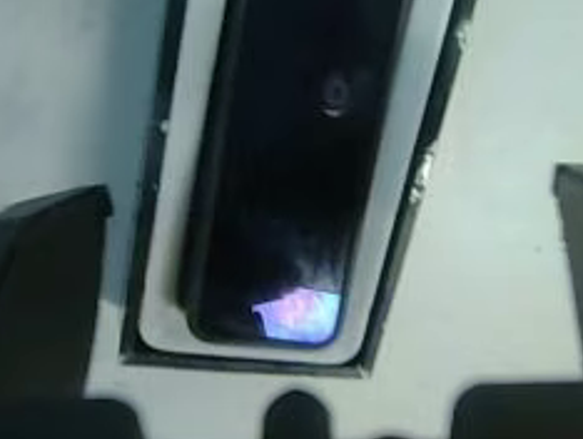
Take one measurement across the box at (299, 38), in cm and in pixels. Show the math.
Actual span ≈ 4.7 cm
Opposite edges: (170, 18), (450, 62)
Span in pixels = √((450 − 170)² + (62 − 18)²) = 283 px
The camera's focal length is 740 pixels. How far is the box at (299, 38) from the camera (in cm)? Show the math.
Depth = focal length × actual span / span in pixels = 740 × 4.7 / 283 = 12.3 cm
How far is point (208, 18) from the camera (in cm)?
11.7
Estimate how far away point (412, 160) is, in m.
0.13
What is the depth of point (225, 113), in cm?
12.3
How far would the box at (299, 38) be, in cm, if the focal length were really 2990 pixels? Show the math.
Depth = focal length × actual span / span in pixels = 2990 × 4.7 / 283 = 49.7 cm
